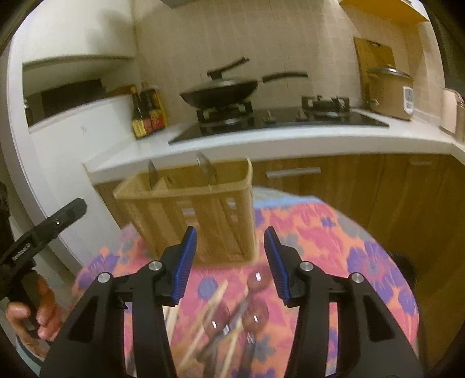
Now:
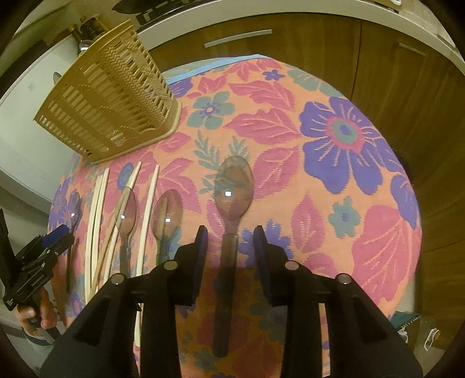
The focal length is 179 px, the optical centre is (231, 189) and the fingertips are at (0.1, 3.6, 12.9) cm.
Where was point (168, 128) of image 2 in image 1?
[250, 258]
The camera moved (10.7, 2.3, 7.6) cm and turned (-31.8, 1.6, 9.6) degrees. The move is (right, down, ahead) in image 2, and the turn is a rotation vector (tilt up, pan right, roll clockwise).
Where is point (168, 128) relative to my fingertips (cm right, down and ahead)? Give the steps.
Match in image 1: (250, 258)
Lens distortion: too large to triangulate
Depth by eye ≈ 19.7 cm
Right of the camera ≈ -7.7 cm
Down from the camera ≈ -7.3 cm
From the fingertips = (right, down, depth) - fingertips = (-7.7, -7.3, 19.7) - (0.1, 3.6, 12.9) = (-7.8, -10.9, 6.8) cm
Between the fingers? no
